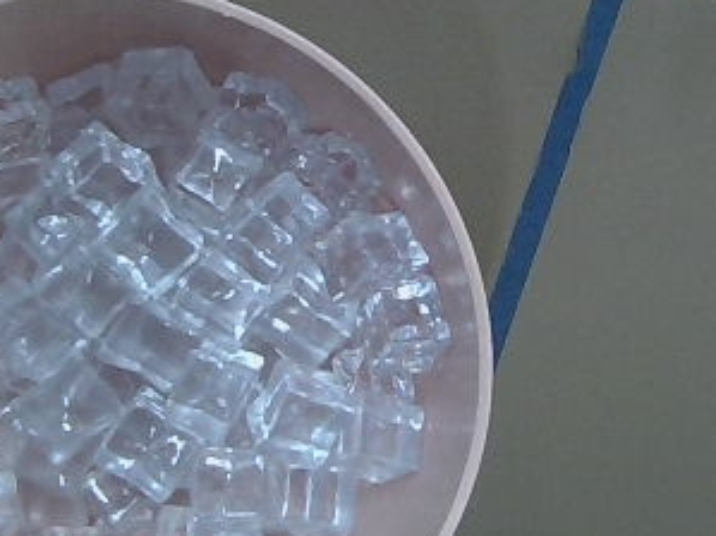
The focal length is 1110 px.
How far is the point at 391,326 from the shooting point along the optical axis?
13.24 inches

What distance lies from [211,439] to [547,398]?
0.121 m

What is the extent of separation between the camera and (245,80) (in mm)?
329

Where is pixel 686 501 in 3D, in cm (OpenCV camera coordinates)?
(11.6, 8.3, 39.3)

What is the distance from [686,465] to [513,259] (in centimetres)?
9.6

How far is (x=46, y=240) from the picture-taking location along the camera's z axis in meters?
0.337

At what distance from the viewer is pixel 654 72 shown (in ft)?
1.222

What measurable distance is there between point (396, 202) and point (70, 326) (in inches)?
4.07

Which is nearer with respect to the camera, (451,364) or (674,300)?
(451,364)

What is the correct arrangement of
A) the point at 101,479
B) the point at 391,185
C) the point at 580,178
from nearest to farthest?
the point at 391,185 → the point at 101,479 → the point at 580,178

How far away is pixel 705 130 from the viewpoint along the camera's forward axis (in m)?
0.374

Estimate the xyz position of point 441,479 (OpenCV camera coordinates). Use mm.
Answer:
(24, 60, 316)

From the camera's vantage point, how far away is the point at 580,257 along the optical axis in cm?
38.2

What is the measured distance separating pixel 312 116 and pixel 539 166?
0.090 meters

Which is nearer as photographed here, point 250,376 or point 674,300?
point 250,376

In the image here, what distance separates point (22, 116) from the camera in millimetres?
334

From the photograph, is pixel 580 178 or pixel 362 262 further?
pixel 580 178

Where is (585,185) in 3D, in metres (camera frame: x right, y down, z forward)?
(0.079, -0.029, 0.378)

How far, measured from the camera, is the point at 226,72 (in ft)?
1.081

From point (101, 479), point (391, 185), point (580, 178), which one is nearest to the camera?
point (391, 185)

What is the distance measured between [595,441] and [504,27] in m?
0.148

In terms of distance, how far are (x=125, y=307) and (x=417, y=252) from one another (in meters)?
0.088

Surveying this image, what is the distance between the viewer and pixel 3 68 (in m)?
0.323
